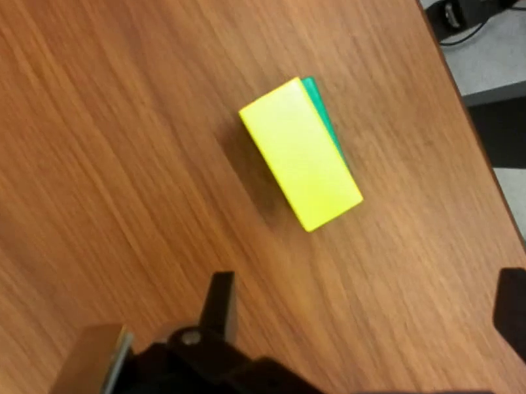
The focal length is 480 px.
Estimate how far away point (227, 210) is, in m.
0.247
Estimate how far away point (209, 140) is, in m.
0.240
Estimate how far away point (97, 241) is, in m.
0.241
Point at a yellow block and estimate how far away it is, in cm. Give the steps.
Pixel: (279, 116)
Edges: (267, 93), (336, 215)
Size in pixels = √((336 − 267)² + (215 − 93)²) = 140 px
Actual size ≈ 5.8 cm
Depth = focal length × actual size / size in pixels = 480 × 5.8 / 140 = 19.9 cm
